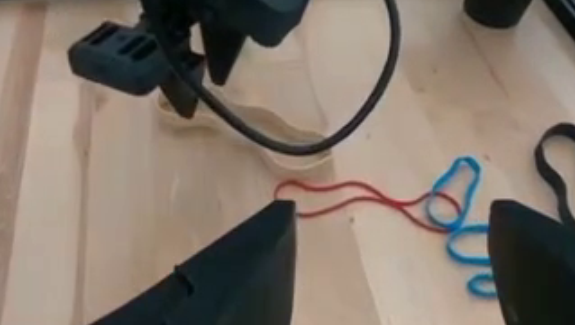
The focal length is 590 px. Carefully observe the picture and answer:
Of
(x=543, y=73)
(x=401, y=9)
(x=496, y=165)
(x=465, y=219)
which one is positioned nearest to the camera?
(x=465, y=219)

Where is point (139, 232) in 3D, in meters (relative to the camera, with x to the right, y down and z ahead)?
(-0.103, 0.048, 0.424)

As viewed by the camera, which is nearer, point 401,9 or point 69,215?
point 69,215

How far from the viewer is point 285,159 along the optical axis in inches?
18.64

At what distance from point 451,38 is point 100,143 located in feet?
1.167

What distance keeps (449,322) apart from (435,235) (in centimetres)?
6.8

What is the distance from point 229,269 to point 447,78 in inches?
19.93

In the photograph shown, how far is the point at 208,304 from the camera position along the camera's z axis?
6.7cm

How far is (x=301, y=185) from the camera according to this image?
45.7 cm

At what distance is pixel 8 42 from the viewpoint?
543 mm

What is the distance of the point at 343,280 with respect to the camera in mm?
406

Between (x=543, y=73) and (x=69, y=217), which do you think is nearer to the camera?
(x=69, y=217)

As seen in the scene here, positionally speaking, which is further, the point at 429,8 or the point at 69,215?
the point at 429,8

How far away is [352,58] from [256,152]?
150 millimetres

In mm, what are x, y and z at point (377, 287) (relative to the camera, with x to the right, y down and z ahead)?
(63, 86, 404)

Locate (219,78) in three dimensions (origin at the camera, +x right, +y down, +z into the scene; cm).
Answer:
(-4.6, -5.8, 40.2)

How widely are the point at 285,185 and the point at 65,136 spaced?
0.590 feet

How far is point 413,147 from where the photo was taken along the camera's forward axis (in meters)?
0.488

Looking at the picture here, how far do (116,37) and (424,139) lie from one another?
26.9cm

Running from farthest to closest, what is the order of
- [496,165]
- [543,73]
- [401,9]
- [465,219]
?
[401,9], [543,73], [496,165], [465,219]

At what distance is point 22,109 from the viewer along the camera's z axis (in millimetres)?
492

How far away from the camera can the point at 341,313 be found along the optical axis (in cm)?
39.2

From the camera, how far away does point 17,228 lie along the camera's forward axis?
1.381 ft
